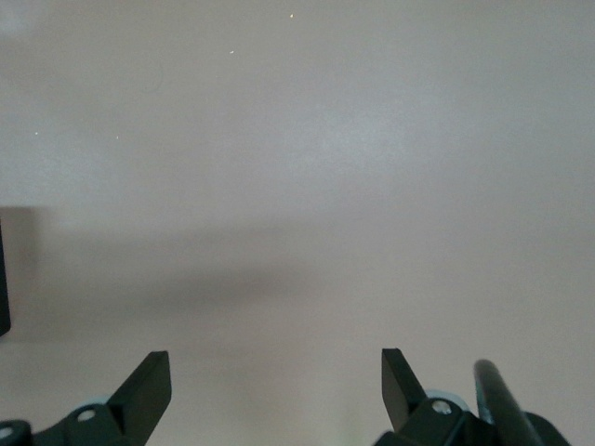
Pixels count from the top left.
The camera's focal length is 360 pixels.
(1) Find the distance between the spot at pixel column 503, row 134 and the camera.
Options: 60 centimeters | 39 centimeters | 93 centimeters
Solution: 60 centimeters
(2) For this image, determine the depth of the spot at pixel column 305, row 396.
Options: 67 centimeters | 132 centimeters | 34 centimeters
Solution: 67 centimeters
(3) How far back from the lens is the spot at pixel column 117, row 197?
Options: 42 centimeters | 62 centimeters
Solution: 62 centimeters
